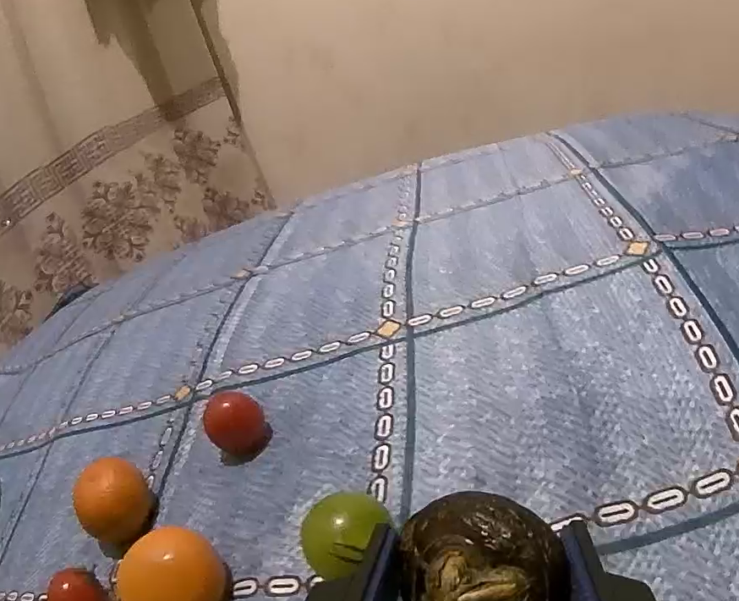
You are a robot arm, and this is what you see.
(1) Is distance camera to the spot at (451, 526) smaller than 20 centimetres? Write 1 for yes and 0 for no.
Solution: 1
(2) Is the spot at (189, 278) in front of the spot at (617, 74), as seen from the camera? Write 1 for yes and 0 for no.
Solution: 1
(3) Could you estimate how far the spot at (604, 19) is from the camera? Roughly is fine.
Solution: About 88 centimetres
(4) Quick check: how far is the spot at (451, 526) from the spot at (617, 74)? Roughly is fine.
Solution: About 110 centimetres
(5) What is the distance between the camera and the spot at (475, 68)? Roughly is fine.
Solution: About 99 centimetres
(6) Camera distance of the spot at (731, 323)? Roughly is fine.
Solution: About 16 centimetres
